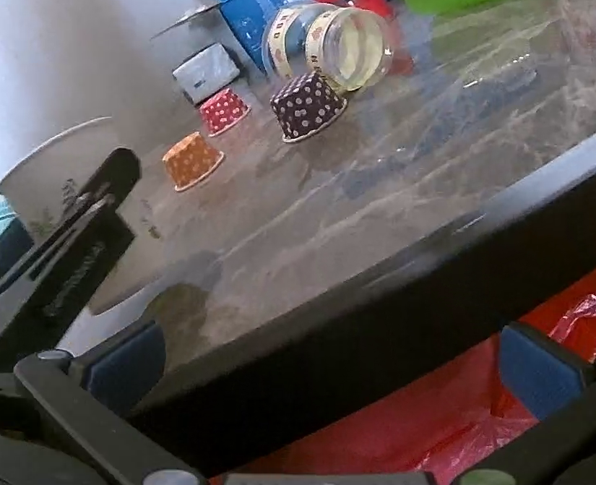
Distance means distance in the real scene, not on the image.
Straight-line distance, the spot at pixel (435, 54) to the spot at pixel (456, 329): 8.8 inches.
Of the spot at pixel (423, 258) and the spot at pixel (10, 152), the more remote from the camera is the spot at pixel (10, 152).
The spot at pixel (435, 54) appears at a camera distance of 13.1 inches.
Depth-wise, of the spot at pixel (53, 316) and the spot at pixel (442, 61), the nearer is the spot at pixel (53, 316).
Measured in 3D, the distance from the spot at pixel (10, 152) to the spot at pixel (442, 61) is 36.1 inches.
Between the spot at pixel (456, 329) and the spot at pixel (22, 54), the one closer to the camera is the spot at pixel (456, 329).
